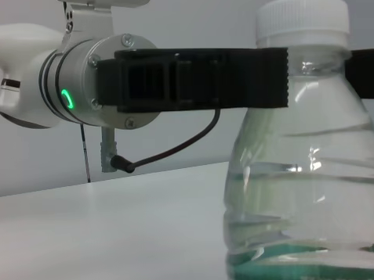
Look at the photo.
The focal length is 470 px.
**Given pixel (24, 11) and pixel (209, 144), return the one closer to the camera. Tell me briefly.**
Pixel (24, 11) is the nearer one.

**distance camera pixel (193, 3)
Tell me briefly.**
Depth: 70.9 cm.

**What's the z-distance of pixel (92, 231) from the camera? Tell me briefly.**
Looks like 61.6 cm.

